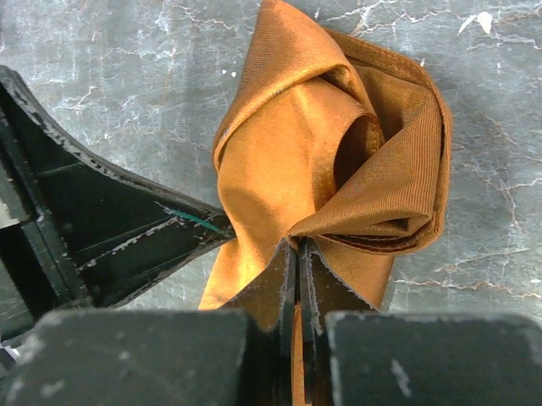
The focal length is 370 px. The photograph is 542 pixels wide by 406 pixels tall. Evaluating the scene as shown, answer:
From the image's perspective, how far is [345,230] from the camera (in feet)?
0.440

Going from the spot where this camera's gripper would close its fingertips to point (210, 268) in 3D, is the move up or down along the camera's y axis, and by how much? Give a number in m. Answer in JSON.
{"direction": "down", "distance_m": 0.022}

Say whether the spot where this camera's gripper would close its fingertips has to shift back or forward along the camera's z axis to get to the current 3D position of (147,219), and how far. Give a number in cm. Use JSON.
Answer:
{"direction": "forward", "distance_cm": 2.0}

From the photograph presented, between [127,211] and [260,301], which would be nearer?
[260,301]

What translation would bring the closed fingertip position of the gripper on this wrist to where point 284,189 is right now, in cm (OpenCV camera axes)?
(-0.5, -2.3, 1.8)

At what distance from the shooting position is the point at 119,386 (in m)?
0.031

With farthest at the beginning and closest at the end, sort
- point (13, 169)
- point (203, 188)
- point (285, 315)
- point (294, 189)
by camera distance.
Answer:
point (203, 188), point (294, 189), point (13, 169), point (285, 315)

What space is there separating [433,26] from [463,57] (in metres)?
0.019

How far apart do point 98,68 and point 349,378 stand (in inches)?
11.68

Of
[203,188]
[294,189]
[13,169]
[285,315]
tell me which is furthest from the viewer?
[203,188]

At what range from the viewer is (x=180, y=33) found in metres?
0.225

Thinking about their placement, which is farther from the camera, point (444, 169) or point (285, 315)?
point (444, 169)

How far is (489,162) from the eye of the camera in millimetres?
136

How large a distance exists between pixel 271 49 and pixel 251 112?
1.11 inches

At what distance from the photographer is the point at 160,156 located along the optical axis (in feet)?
0.795

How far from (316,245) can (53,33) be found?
294 millimetres

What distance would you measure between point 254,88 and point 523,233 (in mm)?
125

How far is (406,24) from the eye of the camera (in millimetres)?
151

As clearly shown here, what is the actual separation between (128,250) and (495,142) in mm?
159

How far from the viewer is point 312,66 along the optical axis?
143mm

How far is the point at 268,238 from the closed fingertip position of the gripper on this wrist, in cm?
3.0

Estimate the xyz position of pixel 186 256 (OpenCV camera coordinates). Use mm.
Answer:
(-41, 27, 185)

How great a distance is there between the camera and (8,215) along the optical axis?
126mm

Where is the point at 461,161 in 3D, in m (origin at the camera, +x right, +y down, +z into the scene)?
(0.077, -0.017, 0.142)

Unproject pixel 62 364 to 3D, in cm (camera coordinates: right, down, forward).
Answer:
(-1.8, 1.4, 3.3)

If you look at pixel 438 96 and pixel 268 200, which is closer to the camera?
pixel 438 96

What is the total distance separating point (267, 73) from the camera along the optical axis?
0.518 feet
